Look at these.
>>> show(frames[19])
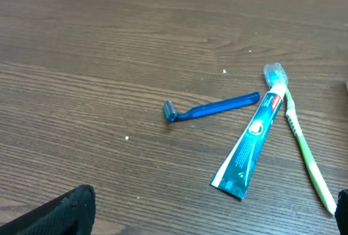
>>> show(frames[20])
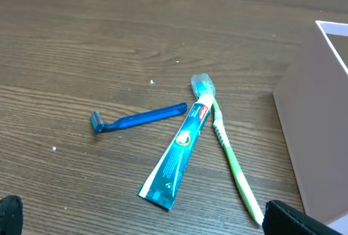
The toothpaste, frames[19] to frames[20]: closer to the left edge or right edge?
left edge
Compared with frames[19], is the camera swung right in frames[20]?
yes
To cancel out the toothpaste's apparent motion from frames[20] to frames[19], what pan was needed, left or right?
right
